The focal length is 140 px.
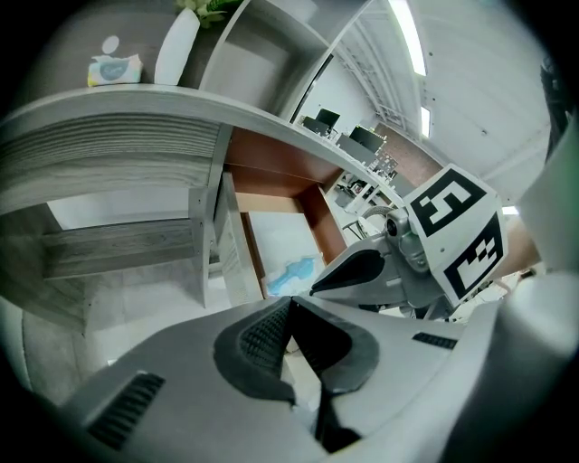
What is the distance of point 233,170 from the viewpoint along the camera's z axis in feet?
0.546

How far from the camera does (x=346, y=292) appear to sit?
0.400ft

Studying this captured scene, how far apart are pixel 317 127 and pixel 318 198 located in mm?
3160

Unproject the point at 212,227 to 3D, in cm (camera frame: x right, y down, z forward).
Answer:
(-11.1, -0.6, 17.9)

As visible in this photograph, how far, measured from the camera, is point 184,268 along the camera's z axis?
0.583 meters

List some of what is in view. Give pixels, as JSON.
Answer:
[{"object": "white vase", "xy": [176, 46]}, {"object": "tissue pack", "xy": [115, 70]}]

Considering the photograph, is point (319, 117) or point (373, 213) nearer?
point (373, 213)

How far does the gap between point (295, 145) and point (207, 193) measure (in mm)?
106

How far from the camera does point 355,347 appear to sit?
4.2 cm

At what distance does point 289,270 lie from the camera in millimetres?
164

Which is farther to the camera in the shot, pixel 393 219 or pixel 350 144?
pixel 350 144

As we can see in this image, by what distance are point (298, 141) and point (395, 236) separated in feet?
0.394

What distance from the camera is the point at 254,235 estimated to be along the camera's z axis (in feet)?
0.582

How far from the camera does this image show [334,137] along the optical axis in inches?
91.54

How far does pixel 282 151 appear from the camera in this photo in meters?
0.151

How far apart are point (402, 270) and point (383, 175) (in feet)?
7.918

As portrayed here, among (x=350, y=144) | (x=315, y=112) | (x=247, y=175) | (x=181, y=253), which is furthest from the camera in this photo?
(x=315, y=112)

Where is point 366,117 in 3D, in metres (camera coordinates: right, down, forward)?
(2.581, -3.894, 3.464)
